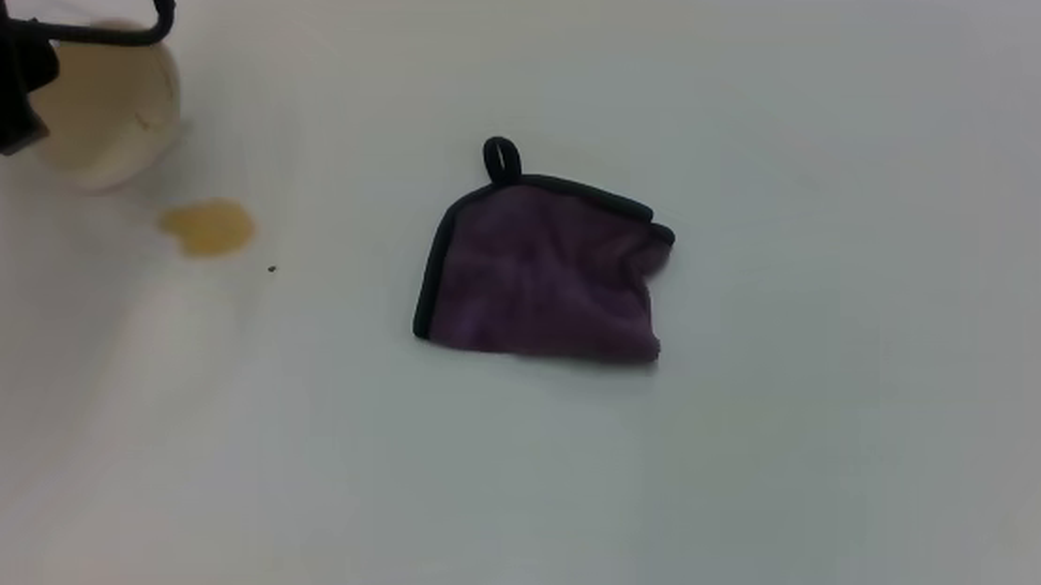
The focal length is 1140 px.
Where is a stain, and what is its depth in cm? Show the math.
Pixel: (214, 227)
Edge pixels: (176, 237), (252, 219)
Span in the image = √((252 - 176)² + (237 - 219)²) = 78 px
Physical span ≈ 3.9 cm
Distance from the camera = focal length × physical span / span in the image = 1140 × 3.9 / 78 = 57.0 cm
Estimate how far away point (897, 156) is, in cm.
64.4
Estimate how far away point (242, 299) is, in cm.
56.9
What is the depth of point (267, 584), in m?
0.494
